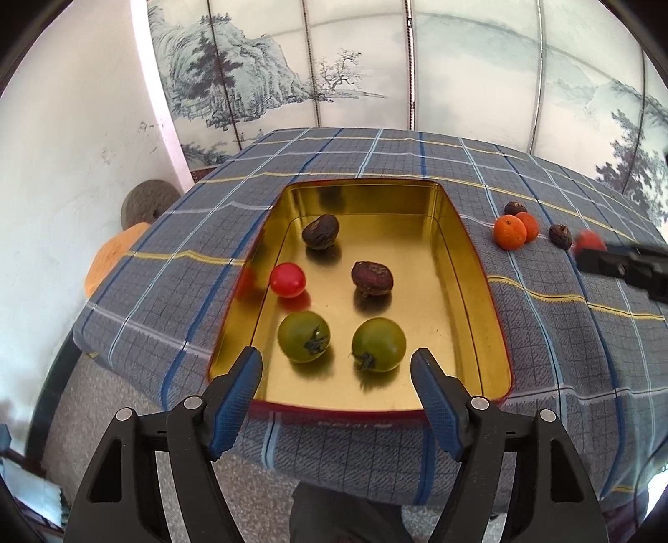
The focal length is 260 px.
Depth reading at the small red tomato at <287, 280>?
A: 14.2 cm
B: 20.7 cm
Answer: B: 20.7 cm
Depth-wise, which is further back, the surface at <260, 491> or the round grey stone at <144, 205>?
A: the round grey stone at <144, 205>
B: the surface at <260, 491>
Answer: A: the round grey stone at <144, 205>
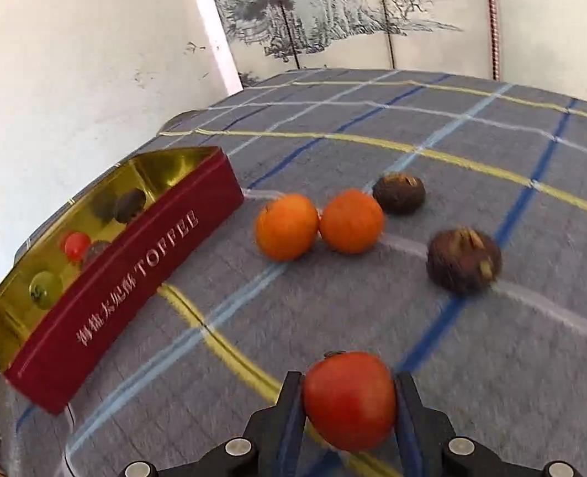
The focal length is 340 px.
Depth reading at the red tomato at <350, 399>?
A: 4.2 cm
B: 6.3 cm
C: 9.4 cm
Answer: C: 9.4 cm
Depth-wise, which is further back, the surface at <408, 240> or the surface at <458, 259>?
A: the surface at <408, 240>
B: the surface at <458, 259>
Answer: A: the surface at <408, 240>
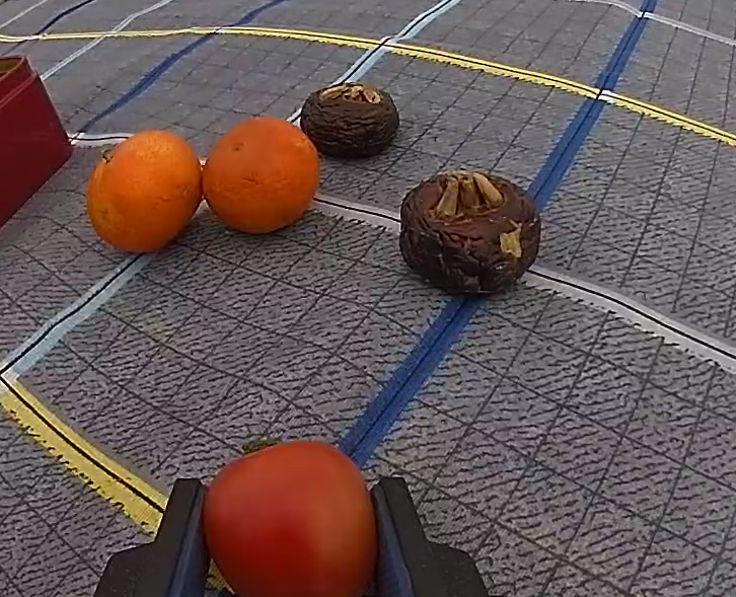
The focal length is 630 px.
Depth reading at the red tomato at <291, 530>?
A: 15.5 cm
B: 9.9 cm
C: 6.3 cm
D: 4.0 cm
Answer: B: 9.9 cm
Depth-wise, which is further back, the surface at <170, 237> or the surface at <62, 469>?
A: the surface at <170, 237>
B: the surface at <62, 469>
Answer: A: the surface at <170, 237>
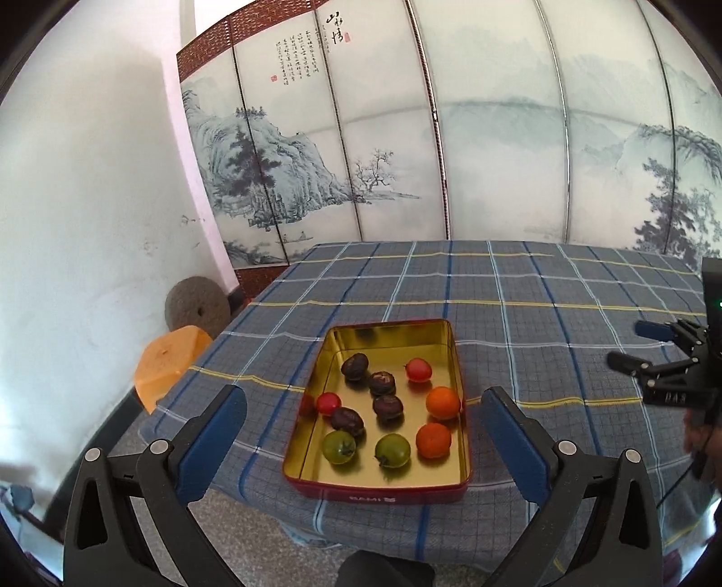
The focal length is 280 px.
Depth reading at the red tin at <384, 490>?
A: 34.0 cm
B: 19.5 cm
Answer: B: 19.5 cm
Depth-wise, which is further back, the surface at <259, 458> or the surface at <130, 342>?
A: the surface at <259, 458>
B: the surface at <130, 342>
Answer: B: the surface at <130, 342>
